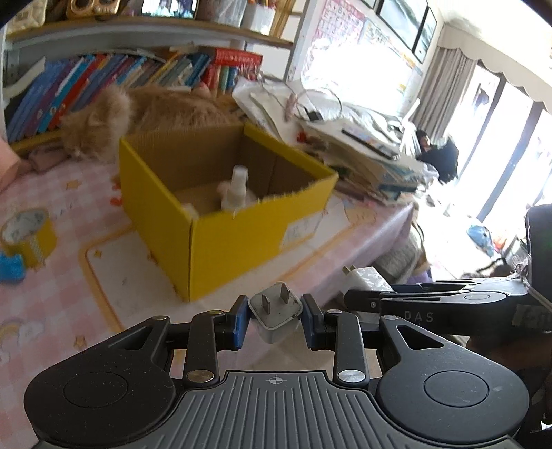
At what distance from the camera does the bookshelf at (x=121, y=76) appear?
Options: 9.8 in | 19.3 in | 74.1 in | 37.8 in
19.3 in
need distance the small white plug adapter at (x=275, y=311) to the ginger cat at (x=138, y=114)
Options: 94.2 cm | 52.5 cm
52.5 cm
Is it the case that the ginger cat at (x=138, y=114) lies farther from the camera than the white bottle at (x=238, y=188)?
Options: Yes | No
Yes
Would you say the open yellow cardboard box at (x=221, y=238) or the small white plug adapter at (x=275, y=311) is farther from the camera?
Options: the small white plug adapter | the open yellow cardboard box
the open yellow cardboard box
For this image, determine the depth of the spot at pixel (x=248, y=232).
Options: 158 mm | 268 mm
268 mm
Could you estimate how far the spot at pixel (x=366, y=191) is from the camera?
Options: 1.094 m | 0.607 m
0.607 m
